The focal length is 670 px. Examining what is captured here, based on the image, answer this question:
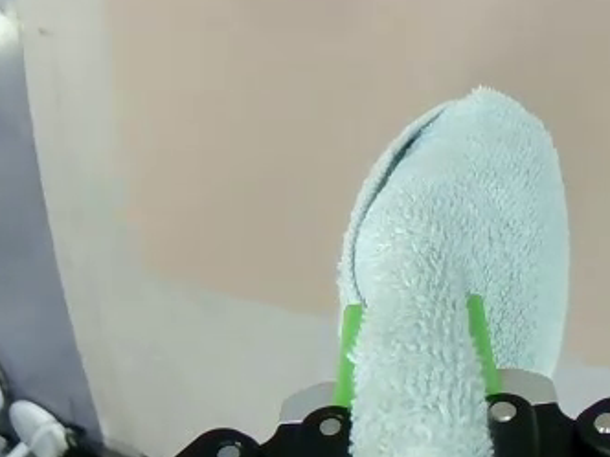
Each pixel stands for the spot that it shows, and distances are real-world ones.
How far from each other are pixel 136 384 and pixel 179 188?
5.988 feet

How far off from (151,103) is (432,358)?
53.7cm

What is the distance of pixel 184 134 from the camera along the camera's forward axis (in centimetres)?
60.8

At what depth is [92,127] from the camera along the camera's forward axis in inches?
71.80

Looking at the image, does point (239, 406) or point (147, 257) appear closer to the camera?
point (147, 257)

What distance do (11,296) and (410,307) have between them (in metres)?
2.563

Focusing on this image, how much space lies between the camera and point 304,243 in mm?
613

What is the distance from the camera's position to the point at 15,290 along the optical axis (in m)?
2.373

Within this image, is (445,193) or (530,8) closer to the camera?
(445,193)

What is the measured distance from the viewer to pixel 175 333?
2067mm

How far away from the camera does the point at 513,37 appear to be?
0.454m

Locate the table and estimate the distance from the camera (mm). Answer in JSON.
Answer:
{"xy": [311, 74], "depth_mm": 531}

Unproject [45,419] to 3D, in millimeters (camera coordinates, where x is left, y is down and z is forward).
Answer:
(1111, 834, 2635)

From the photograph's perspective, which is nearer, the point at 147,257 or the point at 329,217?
the point at 329,217

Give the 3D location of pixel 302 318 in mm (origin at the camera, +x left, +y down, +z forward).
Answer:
(9, 246, 1804)

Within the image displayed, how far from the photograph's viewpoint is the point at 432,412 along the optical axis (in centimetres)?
10.3

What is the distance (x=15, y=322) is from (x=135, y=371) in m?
0.605

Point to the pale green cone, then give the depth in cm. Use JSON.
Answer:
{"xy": [458, 259], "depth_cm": 15.3}

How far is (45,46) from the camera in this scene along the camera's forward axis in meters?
1.768
